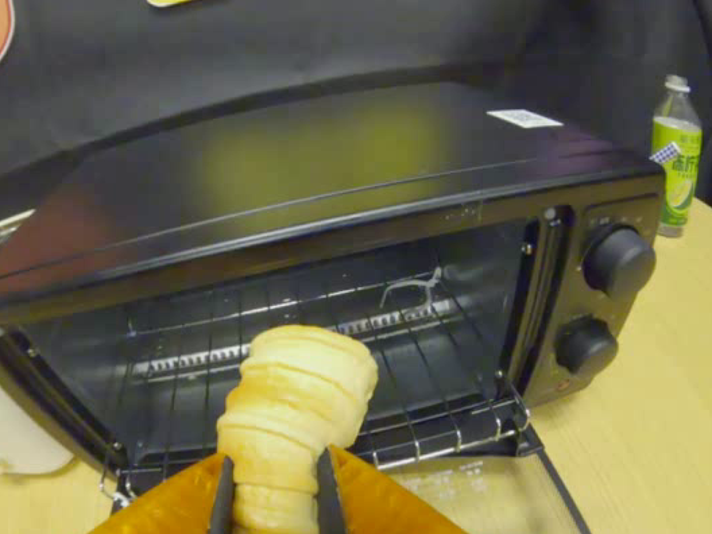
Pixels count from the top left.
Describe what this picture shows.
A gripper with orange fingers holds a pale golden, ridged piece of bread or pastry in front of an open black toaster oven on a light wood-look table, with a bottle with a green label standing behind it on the right.
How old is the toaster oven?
I can't tell the toaster oven's age from this photo.
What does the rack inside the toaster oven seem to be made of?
The rack seems to be made of thin metal wire.
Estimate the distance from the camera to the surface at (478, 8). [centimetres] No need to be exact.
49cm
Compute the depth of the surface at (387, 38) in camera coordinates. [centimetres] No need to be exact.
49cm
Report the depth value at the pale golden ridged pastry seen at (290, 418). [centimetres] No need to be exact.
13cm
